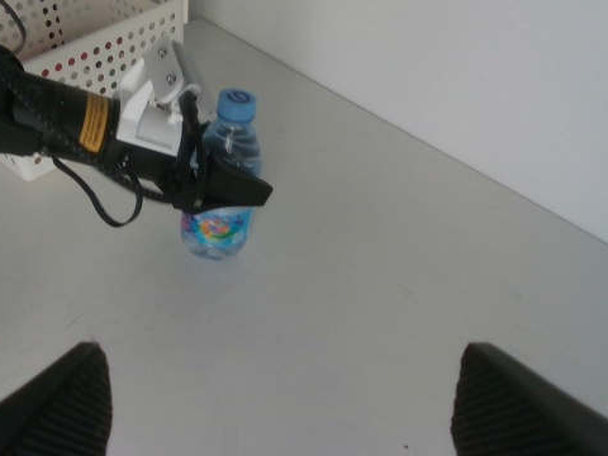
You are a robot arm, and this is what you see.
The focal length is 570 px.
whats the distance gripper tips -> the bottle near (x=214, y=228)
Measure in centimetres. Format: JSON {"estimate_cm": 38.2}
